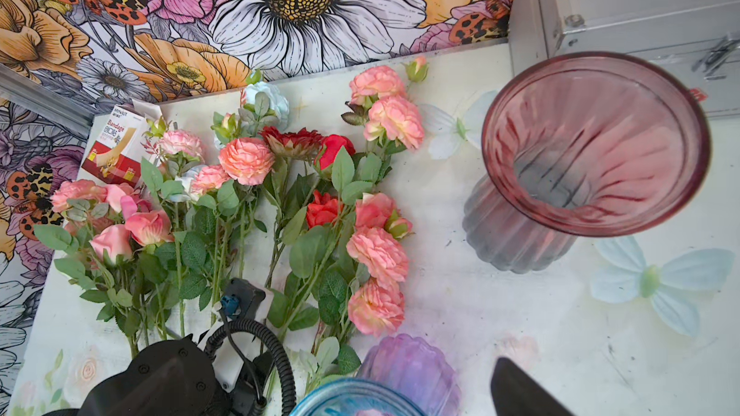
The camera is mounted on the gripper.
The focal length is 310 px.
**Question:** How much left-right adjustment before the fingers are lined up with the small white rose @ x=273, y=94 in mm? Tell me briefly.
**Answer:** Looks like 102 millimetres left.

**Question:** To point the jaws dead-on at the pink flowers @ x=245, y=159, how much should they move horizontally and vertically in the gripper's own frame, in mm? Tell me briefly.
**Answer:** You'd move 126 millimetres left and 55 millimetres down.

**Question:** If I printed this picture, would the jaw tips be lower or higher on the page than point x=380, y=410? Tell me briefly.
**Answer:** The jaw tips are higher in the picture.

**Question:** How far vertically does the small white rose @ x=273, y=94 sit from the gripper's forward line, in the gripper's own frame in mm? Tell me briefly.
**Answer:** Looks like 8 millimetres up.

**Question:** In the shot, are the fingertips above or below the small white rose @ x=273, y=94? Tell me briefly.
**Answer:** In the shot, the fingertips are below the small white rose @ x=273, y=94.

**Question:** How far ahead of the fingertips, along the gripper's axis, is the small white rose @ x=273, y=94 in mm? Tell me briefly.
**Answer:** Approx. 420 millimetres.

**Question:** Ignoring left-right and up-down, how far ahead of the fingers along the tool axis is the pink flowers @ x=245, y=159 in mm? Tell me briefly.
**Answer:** About 324 millimetres along the axis.

